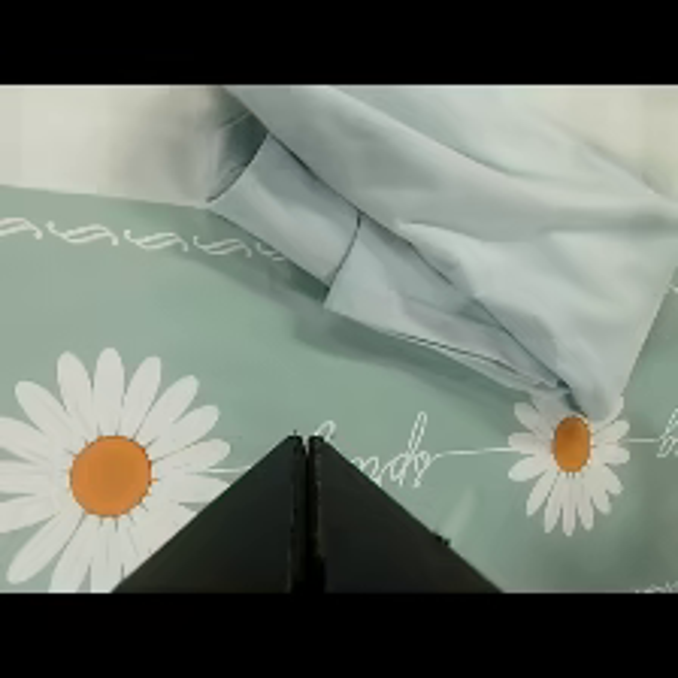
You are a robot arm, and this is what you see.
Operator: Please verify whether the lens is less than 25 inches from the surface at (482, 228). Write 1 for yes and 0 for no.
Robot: 1
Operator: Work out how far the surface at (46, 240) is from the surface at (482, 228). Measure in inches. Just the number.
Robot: 10.4
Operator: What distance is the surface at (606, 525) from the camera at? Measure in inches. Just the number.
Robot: 20.3
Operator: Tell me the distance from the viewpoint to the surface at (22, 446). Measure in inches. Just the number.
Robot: 12.4
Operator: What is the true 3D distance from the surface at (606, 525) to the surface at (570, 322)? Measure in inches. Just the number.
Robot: 5.8
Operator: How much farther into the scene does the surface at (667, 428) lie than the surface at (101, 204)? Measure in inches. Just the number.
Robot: 8.6
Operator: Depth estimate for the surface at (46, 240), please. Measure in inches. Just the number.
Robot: 12.8
